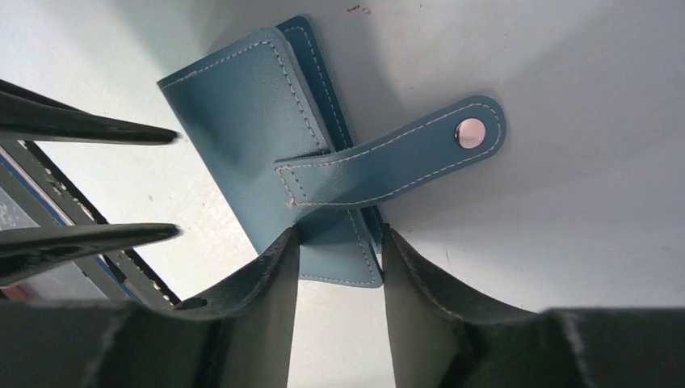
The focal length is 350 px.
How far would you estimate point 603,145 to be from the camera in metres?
0.10

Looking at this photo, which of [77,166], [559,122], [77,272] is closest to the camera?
[559,122]

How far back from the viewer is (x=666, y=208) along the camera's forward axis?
102 millimetres

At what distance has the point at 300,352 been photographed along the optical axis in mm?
251

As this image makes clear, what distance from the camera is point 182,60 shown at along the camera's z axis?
16.2 centimetres

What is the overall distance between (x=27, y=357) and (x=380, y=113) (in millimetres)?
116

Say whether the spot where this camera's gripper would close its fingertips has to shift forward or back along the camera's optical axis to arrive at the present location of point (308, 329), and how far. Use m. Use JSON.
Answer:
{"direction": "forward", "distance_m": 0.081}

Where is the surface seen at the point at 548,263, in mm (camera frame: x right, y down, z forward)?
(75, 26, 128)

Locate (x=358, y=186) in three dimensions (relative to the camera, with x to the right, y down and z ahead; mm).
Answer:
(4, -3, 119)

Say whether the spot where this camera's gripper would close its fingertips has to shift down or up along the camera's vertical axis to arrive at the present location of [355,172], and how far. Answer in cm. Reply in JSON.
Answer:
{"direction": "up", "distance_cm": 2.4}

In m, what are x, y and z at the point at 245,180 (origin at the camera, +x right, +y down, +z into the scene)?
(-0.044, -0.006, 0.152)

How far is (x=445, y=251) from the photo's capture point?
147mm

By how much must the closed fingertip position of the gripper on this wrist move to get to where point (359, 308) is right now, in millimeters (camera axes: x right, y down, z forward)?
(10, 46, 44)

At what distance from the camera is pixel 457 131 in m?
0.11

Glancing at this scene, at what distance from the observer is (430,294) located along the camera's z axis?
7.9 cm

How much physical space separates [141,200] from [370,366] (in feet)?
0.64

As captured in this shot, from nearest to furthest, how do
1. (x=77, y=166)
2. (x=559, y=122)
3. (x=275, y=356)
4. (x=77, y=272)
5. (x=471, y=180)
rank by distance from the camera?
1. (x=275, y=356)
2. (x=559, y=122)
3. (x=471, y=180)
4. (x=77, y=166)
5. (x=77, y=272)

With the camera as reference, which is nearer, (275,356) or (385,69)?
(275,356)

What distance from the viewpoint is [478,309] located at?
0.07 m

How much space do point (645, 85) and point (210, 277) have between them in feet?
0.86

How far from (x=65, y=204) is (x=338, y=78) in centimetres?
31.8

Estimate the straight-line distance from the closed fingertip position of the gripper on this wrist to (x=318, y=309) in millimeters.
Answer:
85

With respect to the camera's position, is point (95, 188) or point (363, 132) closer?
point (363, 132)

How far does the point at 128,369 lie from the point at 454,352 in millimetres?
41

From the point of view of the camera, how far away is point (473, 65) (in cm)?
10.7

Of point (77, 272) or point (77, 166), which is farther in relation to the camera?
point (77, 272)

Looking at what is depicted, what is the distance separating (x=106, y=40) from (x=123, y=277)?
0.24 metres
